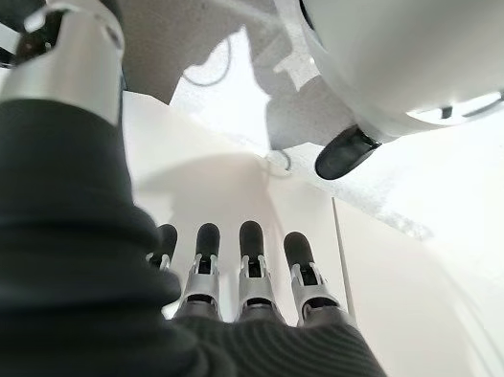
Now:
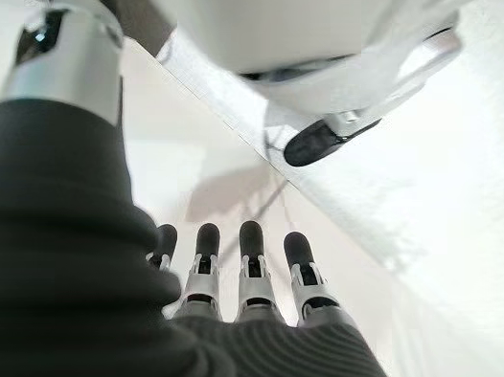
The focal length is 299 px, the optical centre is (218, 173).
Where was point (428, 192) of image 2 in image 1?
[482, 172]
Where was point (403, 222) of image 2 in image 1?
[466, 208]
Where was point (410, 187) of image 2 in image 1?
[462, 171]
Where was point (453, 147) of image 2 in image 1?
[493, 123]
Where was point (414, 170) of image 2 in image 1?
[460, 154]
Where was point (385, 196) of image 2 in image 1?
[439, 187]
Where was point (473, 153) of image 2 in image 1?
out of view
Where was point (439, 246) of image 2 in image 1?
out of view
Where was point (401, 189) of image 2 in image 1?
[454, 176]
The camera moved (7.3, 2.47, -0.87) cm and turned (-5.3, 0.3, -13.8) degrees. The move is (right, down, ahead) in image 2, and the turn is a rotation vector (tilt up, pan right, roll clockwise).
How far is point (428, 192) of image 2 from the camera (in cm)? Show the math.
Match in image 1: (482, 172)
Lens distortion: too large to triangulate
Depth by eye ≈ 55.8 cm
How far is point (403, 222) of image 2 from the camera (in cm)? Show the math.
Match in image 1: (466, 208)
Lens distortion: too large to triangulate
Depth by eye ≈ 57.4 cm
